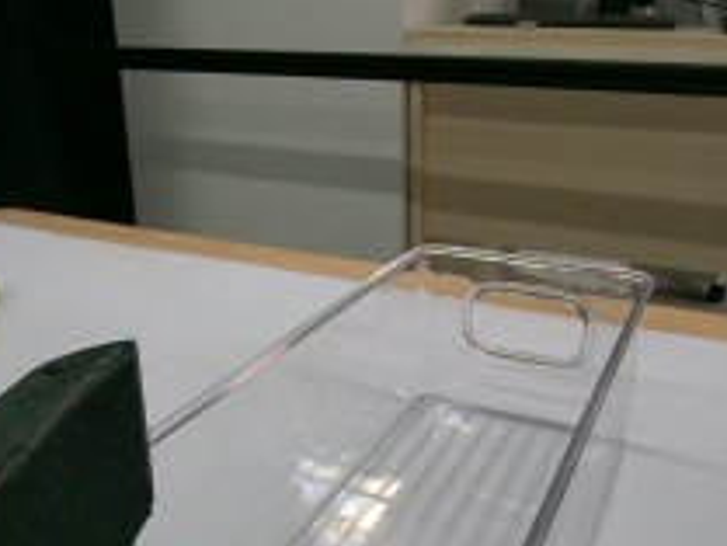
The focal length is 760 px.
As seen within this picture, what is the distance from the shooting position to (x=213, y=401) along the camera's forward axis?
0.21 m

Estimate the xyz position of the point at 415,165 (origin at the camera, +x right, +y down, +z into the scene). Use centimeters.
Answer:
(11.3, -22.5, 160.7)

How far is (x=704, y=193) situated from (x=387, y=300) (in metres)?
1.23

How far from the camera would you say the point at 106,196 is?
5.539 ft

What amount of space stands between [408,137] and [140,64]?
53.6 cm

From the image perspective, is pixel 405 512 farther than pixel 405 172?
No

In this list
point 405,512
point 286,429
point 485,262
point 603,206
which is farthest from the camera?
point 603,206

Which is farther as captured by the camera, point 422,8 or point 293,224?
point 293,224

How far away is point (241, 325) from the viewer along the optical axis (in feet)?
1.45

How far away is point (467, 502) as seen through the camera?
273 millimetres

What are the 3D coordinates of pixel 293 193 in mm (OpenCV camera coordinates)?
(-155, -179, 1748)

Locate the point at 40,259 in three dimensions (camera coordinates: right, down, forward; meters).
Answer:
(-0.234, -0.009, 0.564)

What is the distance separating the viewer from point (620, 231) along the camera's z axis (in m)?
1.46

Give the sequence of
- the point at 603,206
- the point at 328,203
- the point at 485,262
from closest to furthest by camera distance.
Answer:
the point at 485,262 → the point at 603,206 → the point at 328,203

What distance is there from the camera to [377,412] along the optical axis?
31.4cm

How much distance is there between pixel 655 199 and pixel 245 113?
0.91m

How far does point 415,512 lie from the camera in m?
0.27

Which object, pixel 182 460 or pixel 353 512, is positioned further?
pixel 353 512

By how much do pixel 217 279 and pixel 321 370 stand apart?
0.27m

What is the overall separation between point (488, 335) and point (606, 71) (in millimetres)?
875

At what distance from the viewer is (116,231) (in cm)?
69.7

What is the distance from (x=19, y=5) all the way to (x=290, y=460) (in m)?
1.52

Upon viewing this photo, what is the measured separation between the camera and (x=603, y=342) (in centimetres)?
30.5
